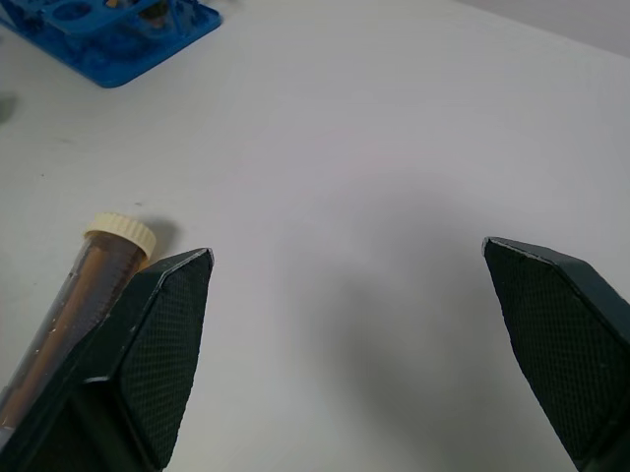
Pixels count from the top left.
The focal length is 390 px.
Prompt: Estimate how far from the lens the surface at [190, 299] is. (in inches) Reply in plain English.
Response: The surface at [190, 299] lies at roughly 3.3 in from the camera.

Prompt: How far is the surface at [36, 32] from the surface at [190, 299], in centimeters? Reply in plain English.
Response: Between the surface at [36, 32] and the surface at [190, 299], the distance is 40.5 cm.

